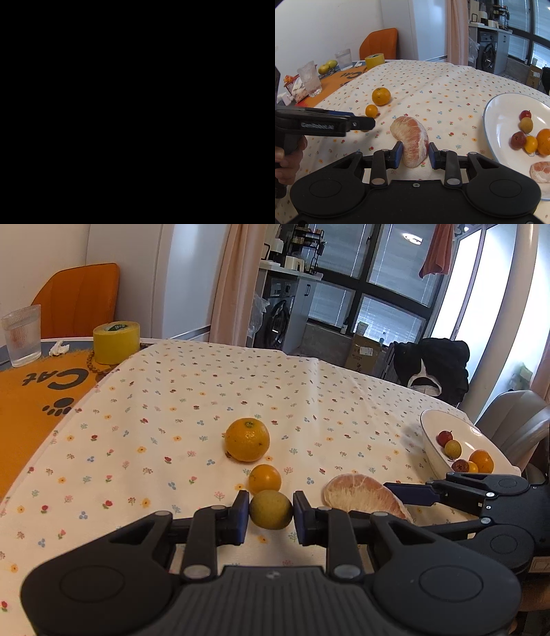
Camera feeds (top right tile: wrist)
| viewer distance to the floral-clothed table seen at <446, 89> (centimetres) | 29.4 |
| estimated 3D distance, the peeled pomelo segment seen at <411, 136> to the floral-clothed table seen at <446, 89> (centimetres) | 19.0 |
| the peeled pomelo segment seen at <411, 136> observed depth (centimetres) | 14.2 |
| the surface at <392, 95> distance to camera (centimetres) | 29.0 |
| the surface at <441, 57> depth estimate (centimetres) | 105.7 |
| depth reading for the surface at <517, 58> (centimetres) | 177.3 |
